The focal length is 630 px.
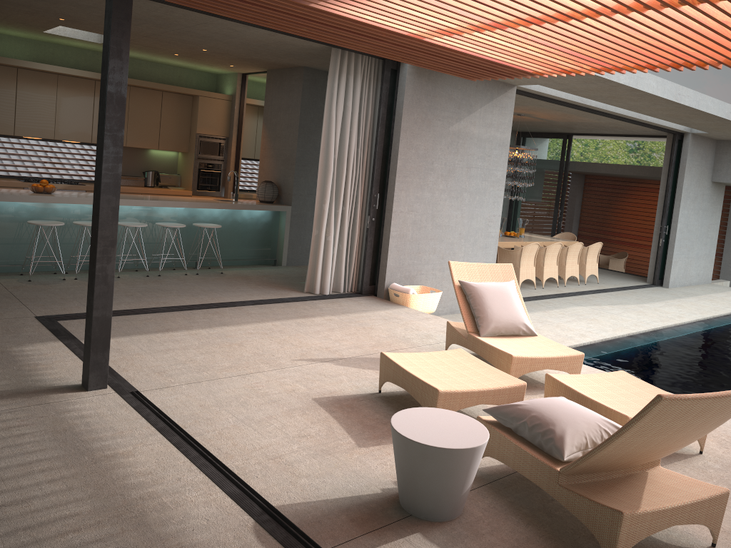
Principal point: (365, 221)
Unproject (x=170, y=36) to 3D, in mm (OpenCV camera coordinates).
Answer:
(-2427, -2292, 7842)

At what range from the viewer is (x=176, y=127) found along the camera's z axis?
1040cm

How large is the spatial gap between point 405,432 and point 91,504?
1413mm

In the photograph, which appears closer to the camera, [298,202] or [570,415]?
[570,415]

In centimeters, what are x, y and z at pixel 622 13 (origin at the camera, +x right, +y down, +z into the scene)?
(171, -138, 419)

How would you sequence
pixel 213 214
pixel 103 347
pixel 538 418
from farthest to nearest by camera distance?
pixel 213 214
pixel 103 347
pixel 538 418

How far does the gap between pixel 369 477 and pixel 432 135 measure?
5379 mm

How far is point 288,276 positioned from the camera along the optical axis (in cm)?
860

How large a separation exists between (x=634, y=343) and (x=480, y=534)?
603 cm

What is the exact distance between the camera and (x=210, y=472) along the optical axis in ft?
10.2

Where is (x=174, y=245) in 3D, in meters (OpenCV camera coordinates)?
(-2.54, 0.32, 8.40)

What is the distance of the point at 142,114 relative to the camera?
32.8 ft

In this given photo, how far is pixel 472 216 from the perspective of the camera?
8.74m

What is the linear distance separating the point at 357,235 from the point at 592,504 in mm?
5333

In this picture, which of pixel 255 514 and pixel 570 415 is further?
pixel 570 415

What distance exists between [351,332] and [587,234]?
15.2 m

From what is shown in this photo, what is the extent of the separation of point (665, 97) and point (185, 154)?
7495 millimetres

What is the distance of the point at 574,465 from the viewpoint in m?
2.84

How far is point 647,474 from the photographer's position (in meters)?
3.13

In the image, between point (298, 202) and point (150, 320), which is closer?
point (150, 320)

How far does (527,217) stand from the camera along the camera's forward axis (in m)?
16.8

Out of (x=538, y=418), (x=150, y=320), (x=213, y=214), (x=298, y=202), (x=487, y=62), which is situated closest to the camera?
(x=538, y=418)

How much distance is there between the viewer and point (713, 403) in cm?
262
